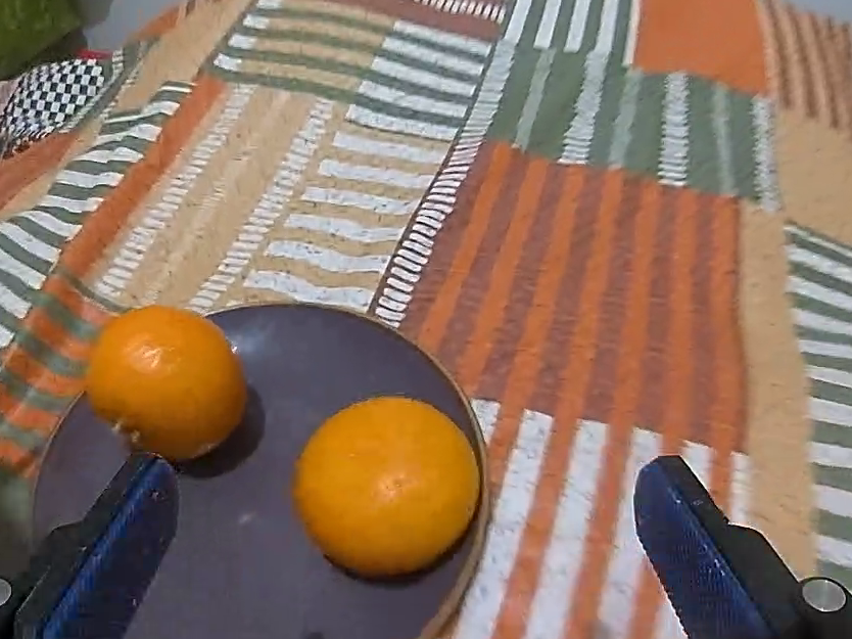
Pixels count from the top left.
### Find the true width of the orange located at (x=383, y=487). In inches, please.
Roughly 2.5 in.

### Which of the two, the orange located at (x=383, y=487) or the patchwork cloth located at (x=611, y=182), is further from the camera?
I think the patchwork cloth.

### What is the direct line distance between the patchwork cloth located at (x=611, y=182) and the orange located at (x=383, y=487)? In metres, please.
0.251 m

